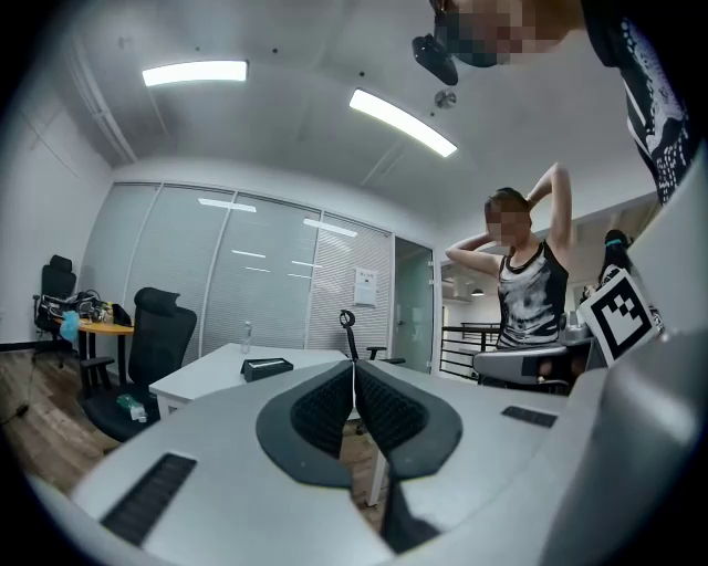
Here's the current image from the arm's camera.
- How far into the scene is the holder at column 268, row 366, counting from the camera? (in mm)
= 654
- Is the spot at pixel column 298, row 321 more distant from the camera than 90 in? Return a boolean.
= false
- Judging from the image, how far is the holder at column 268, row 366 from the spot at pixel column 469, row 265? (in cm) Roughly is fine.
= 106
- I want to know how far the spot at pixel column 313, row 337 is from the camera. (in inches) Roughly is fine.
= 69
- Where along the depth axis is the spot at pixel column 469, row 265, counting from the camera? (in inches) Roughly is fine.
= 29
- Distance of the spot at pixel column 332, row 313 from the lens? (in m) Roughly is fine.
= 1.88
